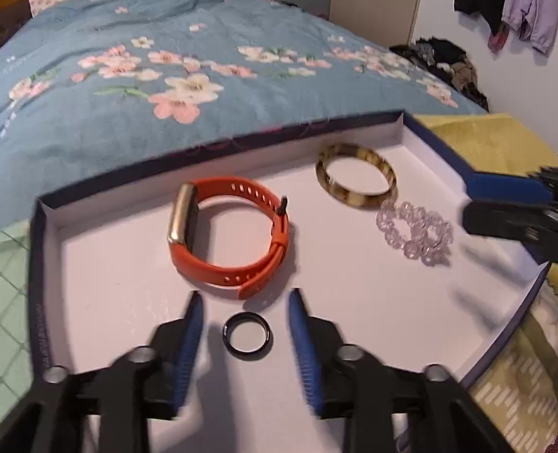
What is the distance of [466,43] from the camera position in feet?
4.01

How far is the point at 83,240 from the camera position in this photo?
153mm

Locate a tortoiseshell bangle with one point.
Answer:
(355, 180)

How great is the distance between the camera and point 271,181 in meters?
0.20

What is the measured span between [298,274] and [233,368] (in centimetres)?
6.1

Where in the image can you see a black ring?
[247,336]

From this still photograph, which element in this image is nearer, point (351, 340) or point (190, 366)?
point (190, 366)

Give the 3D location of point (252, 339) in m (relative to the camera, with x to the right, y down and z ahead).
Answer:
(-0.011, 0.053, 0.133)

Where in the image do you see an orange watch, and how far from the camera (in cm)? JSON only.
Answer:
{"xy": [228, 240], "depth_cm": 16.8}

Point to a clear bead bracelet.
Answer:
[416, 233]

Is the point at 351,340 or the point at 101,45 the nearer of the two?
the point at 351,340

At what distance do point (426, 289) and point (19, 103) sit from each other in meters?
0.69

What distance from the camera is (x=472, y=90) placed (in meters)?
1.25

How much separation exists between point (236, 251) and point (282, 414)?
0.295 feet

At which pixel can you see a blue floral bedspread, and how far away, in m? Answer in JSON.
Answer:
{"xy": [146, 81], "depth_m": 0.399}

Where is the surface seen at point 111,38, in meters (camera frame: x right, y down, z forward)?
(-0.428, -0.503, 0.577)

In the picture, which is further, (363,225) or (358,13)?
(358,13)

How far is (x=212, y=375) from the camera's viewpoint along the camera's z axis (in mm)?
120

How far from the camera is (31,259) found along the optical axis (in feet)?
0.36

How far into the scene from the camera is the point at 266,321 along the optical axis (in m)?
0.14

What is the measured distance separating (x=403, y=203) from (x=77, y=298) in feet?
0.72

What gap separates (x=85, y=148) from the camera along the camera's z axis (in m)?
0.30
